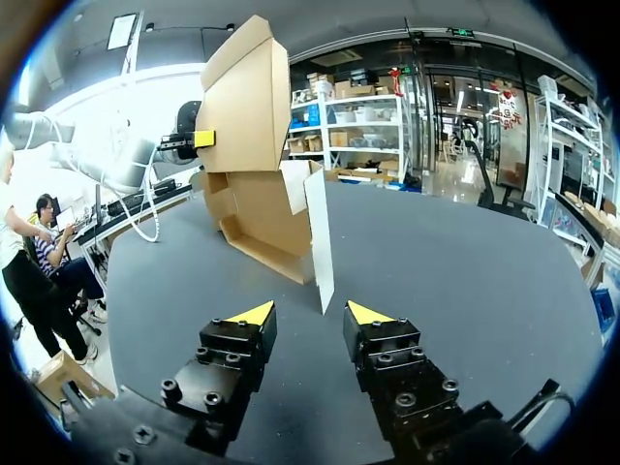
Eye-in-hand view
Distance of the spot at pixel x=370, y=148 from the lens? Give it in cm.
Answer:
242.5 cm
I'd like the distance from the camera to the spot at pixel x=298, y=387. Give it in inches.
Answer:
4.9 in
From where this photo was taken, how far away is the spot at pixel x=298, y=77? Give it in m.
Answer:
3.239 m
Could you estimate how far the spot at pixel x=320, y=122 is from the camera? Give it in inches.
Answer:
108.1 in
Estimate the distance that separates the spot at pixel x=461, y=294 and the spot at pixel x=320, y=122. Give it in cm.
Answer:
309.4 cm
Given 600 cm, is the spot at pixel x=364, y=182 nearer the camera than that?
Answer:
yes
